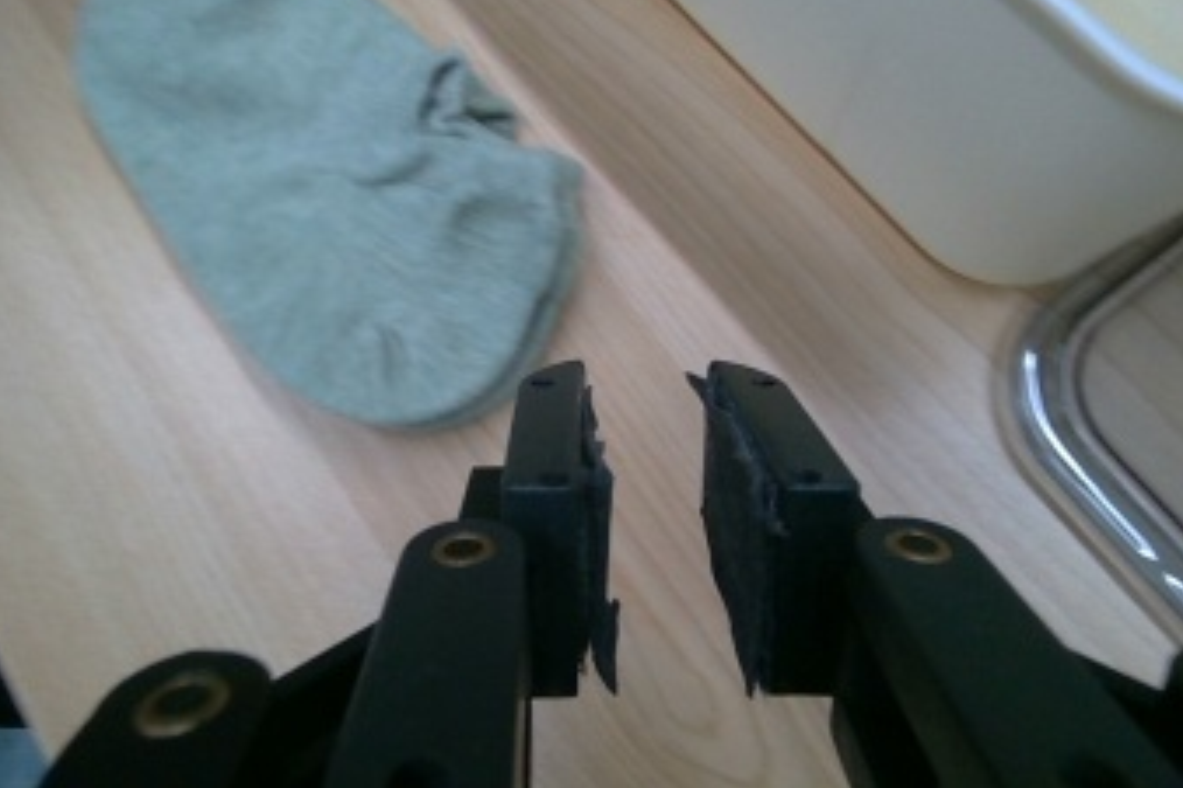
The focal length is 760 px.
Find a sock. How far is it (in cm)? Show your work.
Position in the image: (334, 215)
Edges: (201, 292), (429, 45)
Apparent size = sqrt((429 - 201)^2 + (292 - 45)^2) = 336 px
Actual size: about 8.2 cm
Distance from the camera = focal length * actual size / apparent size = 760 * 8.2 / 336 = 18.5 cm
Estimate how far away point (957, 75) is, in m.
0.13
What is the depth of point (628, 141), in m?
0.19
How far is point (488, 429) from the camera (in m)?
0.17
